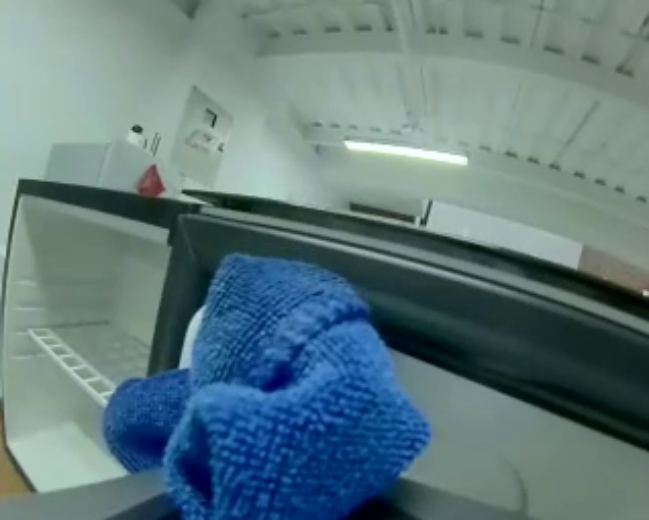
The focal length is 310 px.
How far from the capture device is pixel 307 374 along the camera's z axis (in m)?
0.06

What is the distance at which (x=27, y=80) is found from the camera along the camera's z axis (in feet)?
3.36

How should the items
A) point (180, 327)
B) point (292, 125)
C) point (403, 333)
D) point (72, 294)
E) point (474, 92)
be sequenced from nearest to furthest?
point (403, 333) → point (180, 327) → point (72, 294) → point (474, 92) → point (292, 125)

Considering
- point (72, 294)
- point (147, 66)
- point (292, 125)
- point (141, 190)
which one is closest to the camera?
point (72, 294)

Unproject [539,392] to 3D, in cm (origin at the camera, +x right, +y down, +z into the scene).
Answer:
(5.6, 3.2, 6.9)

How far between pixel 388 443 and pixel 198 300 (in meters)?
0.09

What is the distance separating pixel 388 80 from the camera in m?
2.57

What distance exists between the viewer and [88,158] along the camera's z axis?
1139mm

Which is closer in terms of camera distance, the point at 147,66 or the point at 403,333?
the point at 403,333

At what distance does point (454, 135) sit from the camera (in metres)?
3.12

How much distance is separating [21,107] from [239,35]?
1671 millimetres

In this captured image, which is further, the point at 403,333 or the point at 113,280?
the point at 113,280

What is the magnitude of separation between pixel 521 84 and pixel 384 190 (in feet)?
7.20

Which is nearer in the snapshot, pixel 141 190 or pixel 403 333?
pixel 403 333

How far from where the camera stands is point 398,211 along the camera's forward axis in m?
4.19

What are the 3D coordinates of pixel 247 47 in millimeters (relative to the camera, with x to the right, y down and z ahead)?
(-553, -1730, 2237)

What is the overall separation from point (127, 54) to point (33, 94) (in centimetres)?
64.5

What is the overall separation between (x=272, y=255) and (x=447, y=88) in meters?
2.90

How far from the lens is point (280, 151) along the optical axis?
347.1 cm

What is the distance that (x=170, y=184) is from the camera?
1474 millimetres

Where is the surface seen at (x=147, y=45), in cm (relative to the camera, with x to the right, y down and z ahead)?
(-105.5, -142.0, 160.7)

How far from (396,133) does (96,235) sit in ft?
11.79

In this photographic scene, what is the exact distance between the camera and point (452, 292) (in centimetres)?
7.8
